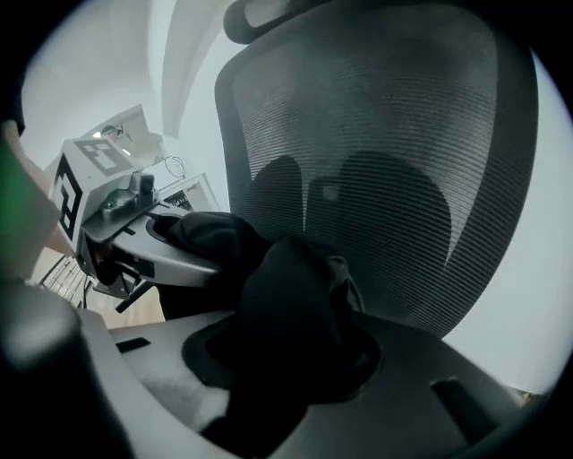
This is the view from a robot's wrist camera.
please estimate depth for the surface at (199, 279)
(Unit: millimetres) Number only. -> 94
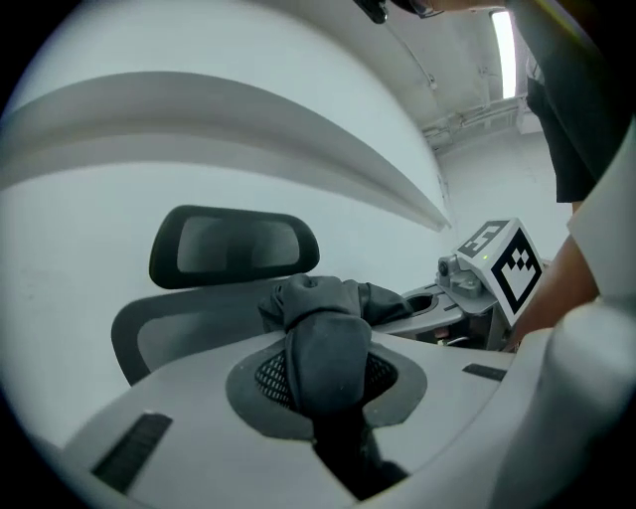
please estimate depth for the surface at (370, 153)
(Unit: millimetres) Number only. -> 517
